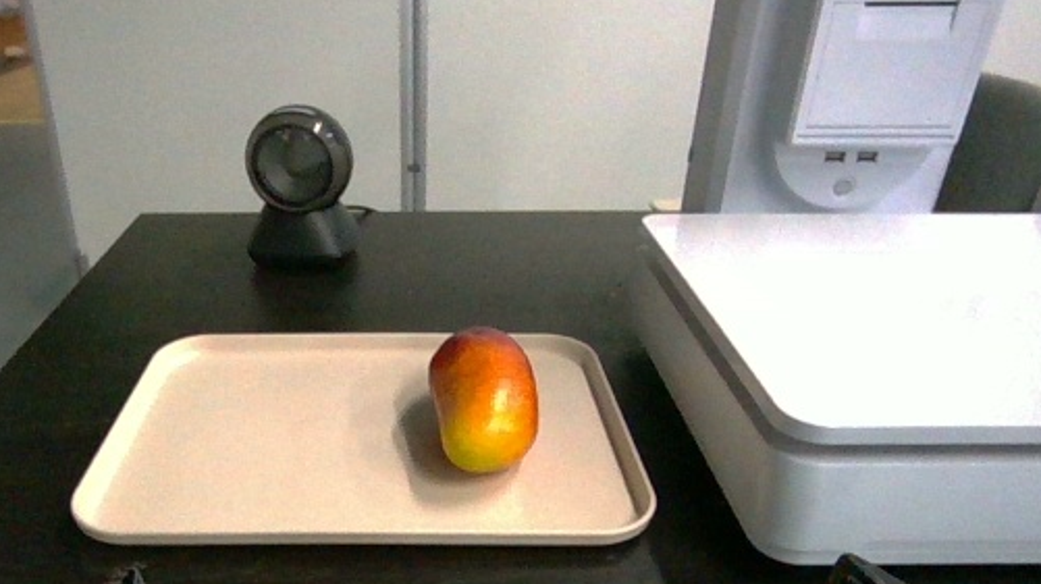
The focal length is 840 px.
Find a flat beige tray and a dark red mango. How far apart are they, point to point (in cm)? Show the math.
Flat beige tray: pixel (289, 449), depth ≈ 49.5 cm
Dark red mango: pixel (485, 402), depth ≈ 44.9 cm
Offset in the image plane ≈ 11.5 cm
Depth offset = 49.5 - 44.9 = 4.6 cm
Total distance = √(offset in the image plane² + depth offset²) = √(11.5² + 4.6²) = 12.4 cm
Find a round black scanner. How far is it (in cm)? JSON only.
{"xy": [298, 183], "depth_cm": 72.7}
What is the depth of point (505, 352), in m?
0.480
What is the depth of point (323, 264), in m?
0.746
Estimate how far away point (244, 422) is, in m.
0.522
